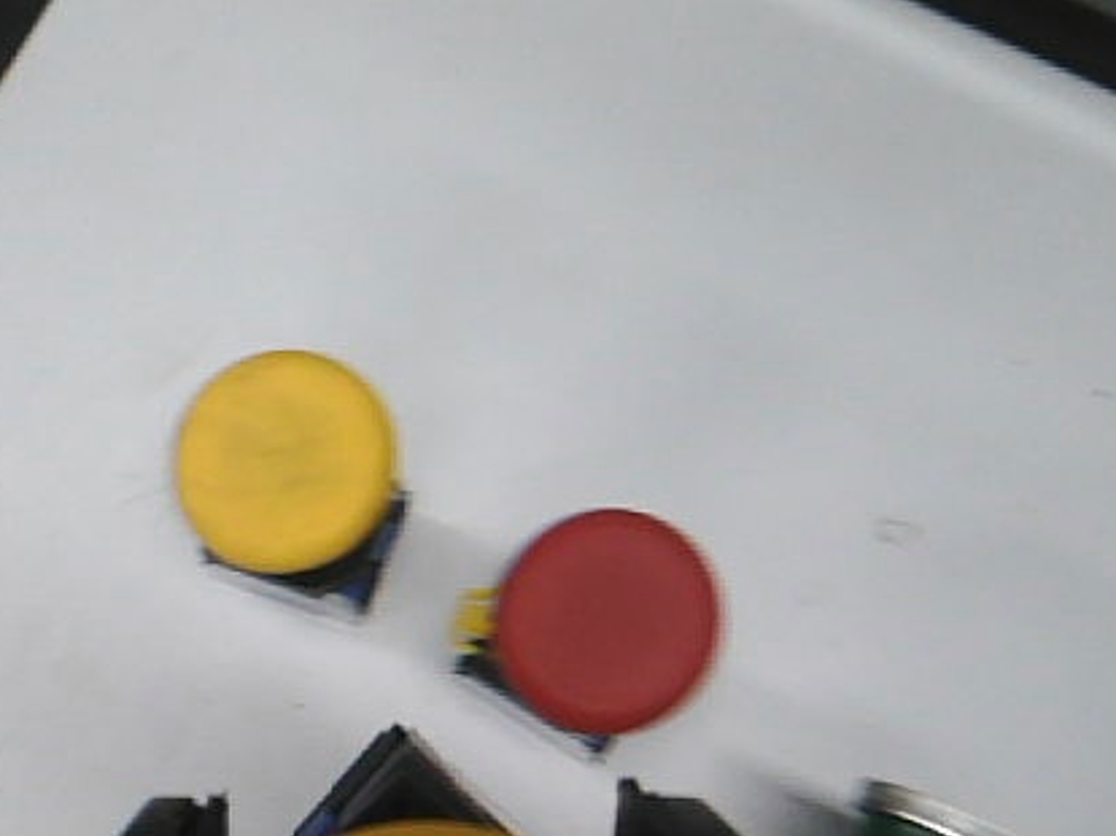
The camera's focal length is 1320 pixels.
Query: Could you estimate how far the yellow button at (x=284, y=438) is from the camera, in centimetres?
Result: 21.8 centimetres.
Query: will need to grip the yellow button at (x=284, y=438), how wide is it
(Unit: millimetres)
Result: 36 millimetres.
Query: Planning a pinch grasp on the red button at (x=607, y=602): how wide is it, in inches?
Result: 1.5 inches.
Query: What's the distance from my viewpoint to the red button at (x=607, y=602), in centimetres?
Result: 21.5 centimetres.
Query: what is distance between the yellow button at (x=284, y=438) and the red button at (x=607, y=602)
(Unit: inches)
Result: 2.3 inches.
